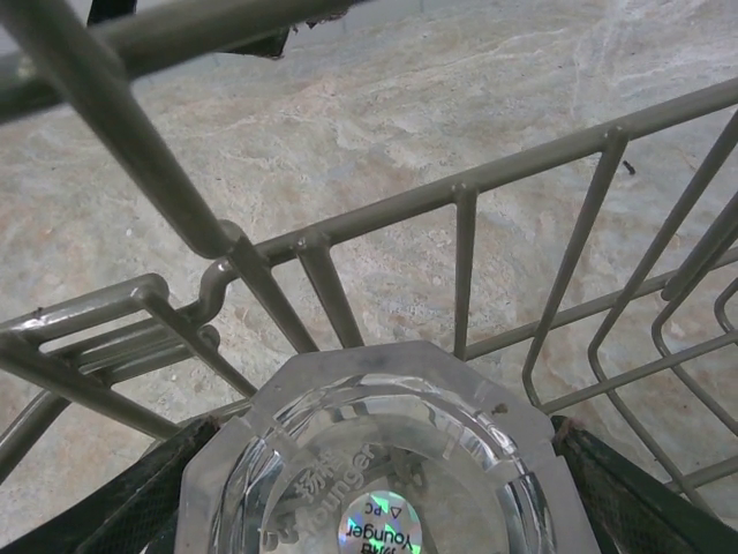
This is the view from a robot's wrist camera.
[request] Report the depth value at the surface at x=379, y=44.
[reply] About 397 mm
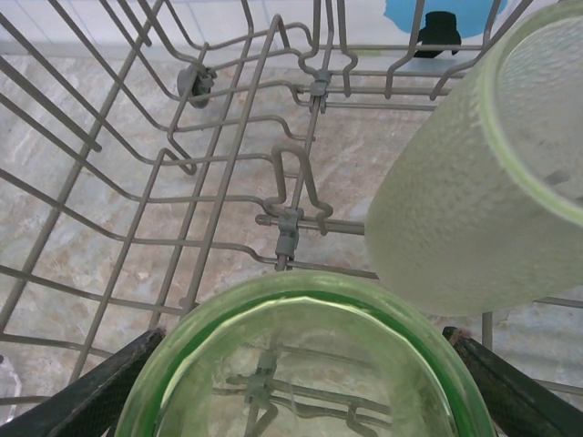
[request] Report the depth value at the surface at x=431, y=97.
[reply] About 266 mm
